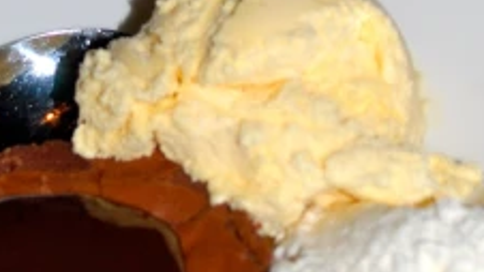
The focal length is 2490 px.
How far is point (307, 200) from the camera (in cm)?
43.1
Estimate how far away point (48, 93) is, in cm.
46.4
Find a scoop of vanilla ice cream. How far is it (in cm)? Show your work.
Position in the image: (270, 93)
Opposite edges: (91, 54), (480, 174)
Size in pixels = √((480 − 91)² + (174 − 54)²) = 407 px
True size ≈ 7.2 cm
Distance from the camera = focal length × true size / size in pixels = 2490 × 7.2 / 407 = 44.0 cm
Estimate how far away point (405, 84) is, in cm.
44.1
